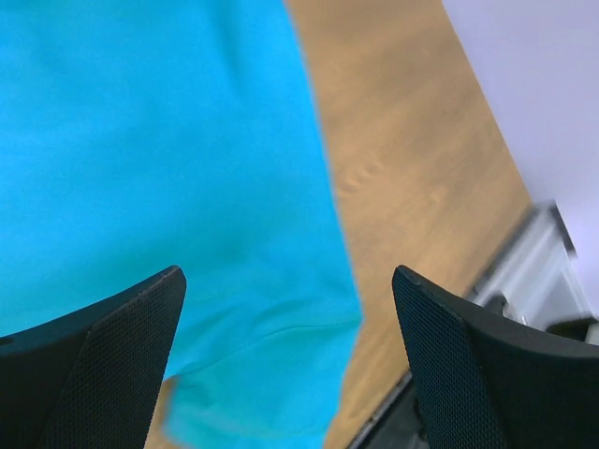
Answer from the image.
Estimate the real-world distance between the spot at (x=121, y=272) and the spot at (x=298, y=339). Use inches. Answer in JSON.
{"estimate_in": 5.7}

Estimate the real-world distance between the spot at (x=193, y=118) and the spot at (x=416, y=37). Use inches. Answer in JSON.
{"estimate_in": 12.6}

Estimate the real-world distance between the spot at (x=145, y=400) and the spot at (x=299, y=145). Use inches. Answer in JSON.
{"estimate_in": 10.1}

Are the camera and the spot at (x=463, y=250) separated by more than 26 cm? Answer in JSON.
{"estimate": true}

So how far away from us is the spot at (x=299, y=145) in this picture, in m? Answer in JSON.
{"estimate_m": 0.330}

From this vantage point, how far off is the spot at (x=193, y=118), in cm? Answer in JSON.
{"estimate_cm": 27.9}

